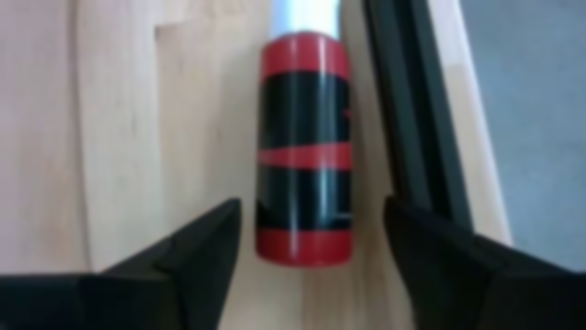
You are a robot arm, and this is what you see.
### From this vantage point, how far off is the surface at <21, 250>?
~133 mm.

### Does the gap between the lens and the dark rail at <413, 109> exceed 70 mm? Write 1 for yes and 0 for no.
1

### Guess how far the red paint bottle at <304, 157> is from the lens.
~92 mm.

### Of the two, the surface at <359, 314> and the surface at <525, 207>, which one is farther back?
The surface at <525, 207>.

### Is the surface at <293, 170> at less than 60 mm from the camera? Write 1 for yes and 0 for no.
0

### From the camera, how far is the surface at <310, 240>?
~91 mm.

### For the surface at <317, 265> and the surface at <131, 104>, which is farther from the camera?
The surface at <131, 104>.

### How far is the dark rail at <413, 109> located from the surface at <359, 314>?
~83 mm.

